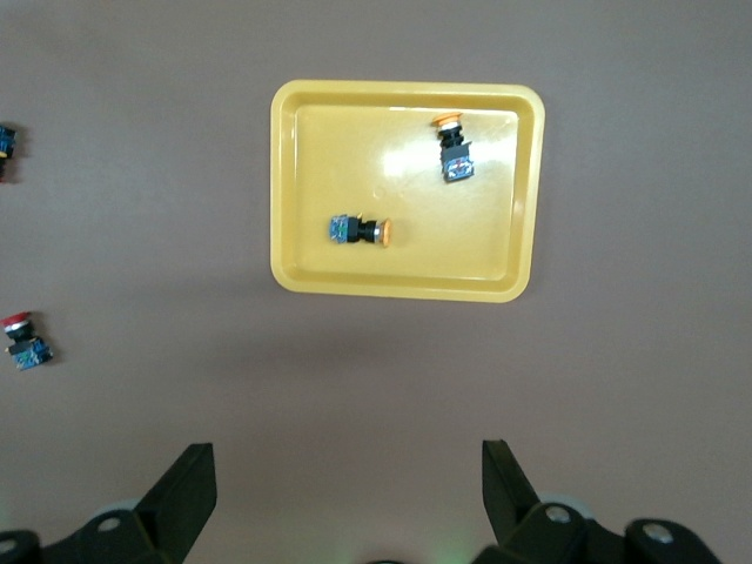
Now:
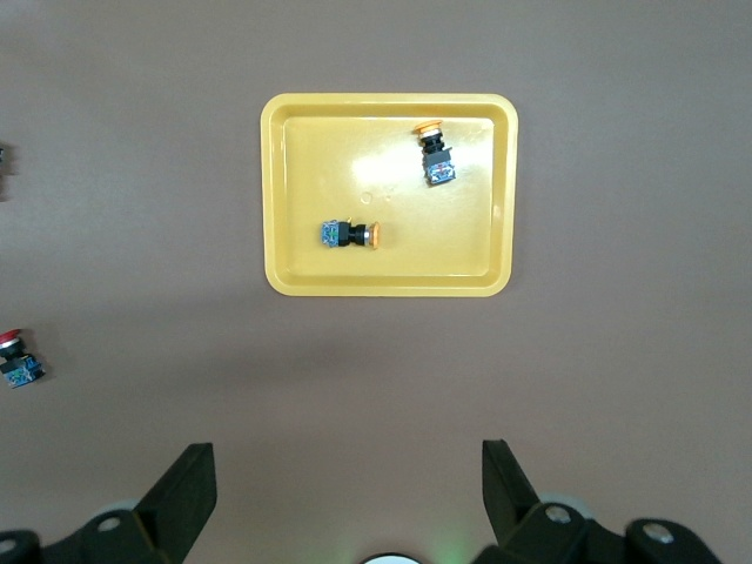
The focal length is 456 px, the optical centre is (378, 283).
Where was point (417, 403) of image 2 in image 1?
[424, 409]
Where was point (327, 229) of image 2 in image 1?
[336, 224]
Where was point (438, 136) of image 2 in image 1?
[458, 130]
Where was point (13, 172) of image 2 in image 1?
[26, 154]
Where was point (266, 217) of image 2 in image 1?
[273, 210]
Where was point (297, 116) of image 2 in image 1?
[310, 105]
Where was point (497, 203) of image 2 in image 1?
[518, 204]
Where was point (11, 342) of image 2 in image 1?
[20, 324]
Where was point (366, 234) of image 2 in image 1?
[376, 231]
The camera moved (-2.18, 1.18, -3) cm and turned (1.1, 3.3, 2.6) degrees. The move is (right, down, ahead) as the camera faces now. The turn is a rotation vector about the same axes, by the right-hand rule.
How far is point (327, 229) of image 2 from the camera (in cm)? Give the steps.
Same point in image 1: (336, 224)
Lens distortion: small
Corrected for the turn = (336, 224) rotated by (-1.1, -3.3, -2.6) degrees = (307, 235)
Parallax in x = 307 - 327 = -20 px
Pixels from centre = 307 - 378 = -71 px
Depth = (focal length * move right - pixels from centre * move ahead) / parallax = (456 * (-2.18) - (-71) * (-3)) / (-20) = (-994.08 - 213) / (-20) = -1207.08 / (-20) = 60.4 cm
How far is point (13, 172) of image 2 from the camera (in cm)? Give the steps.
Same point in image 1: (26, 154)
Lens distortion: small
Corrected for the turn = (26, 154) rotated by (-1.1, -3.3, -2.6) degrees = (-22, 175)
Parallax in x = -22 - 13 = -35 px
Pixels from centre = -22 - 378 = -400 px
Depth = (focal length * move right - pixels from centre * move ahead) / parallax = (456 * (-2.18) - (-400) * (-3)) / (-35) = (-994.08 - 1200) / (-35) = -2194.08 / (-35) = 62.7 cm
